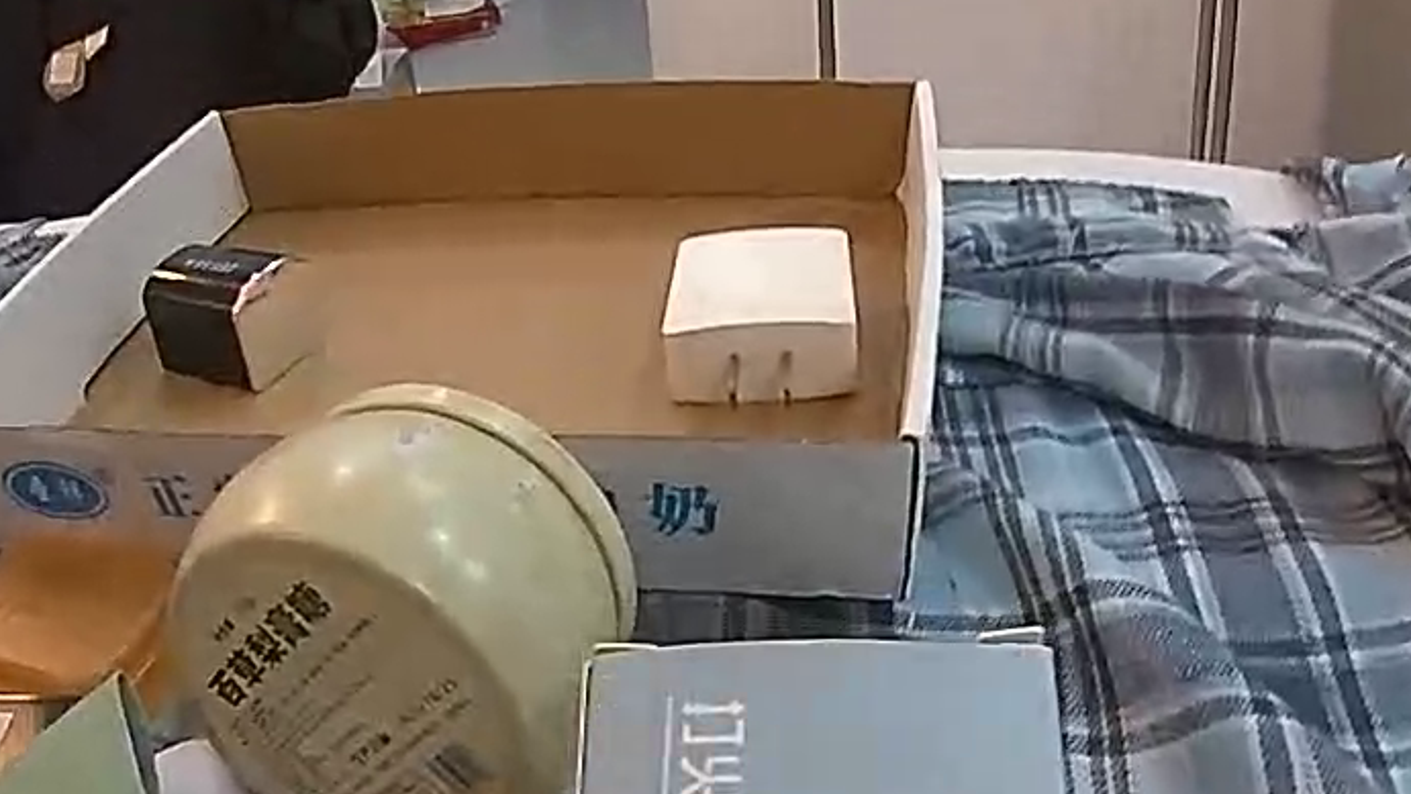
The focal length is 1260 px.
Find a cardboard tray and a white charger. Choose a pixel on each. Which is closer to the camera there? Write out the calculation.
Cardboard tray: pixel (507, 282), depth ~ 34.7 cm
White charger: pixel (754, 315), depth ~ 28.7 cm
Comparison: 28.7 < 34.7
Answer: white charger
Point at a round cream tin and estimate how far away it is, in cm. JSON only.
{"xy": [407, 621], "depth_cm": 16.7}
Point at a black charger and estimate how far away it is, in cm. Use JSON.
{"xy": [213, 315], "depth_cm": 29.9}
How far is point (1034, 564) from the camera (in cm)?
24.6
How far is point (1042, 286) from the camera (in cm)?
32.5
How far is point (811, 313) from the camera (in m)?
0.29
